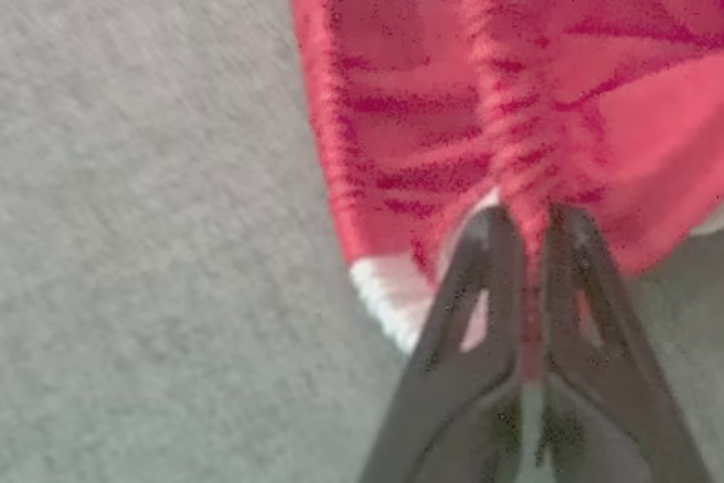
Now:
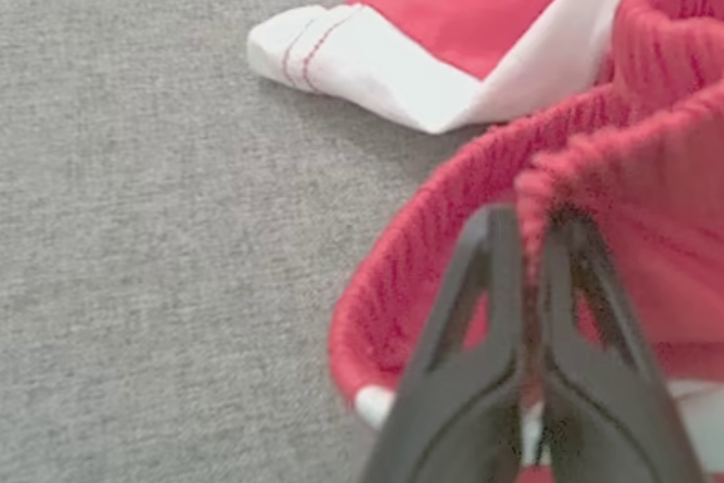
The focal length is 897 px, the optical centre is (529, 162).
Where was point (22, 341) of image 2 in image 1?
out of view
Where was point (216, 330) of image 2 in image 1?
out of view
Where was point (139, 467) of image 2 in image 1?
out of view
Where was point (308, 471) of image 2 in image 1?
[94, 115]
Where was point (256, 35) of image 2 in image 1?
out of view
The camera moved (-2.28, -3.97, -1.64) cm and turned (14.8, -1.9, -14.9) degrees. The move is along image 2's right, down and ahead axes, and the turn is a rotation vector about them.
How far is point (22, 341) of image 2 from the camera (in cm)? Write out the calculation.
Match in image 1: out of view, so can't triangulate
Depth ≈ 15.2 cm
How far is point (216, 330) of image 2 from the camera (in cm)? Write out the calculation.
Match in image 1: out of view, so can't triangulate
Depth ≈ 16.0 cm
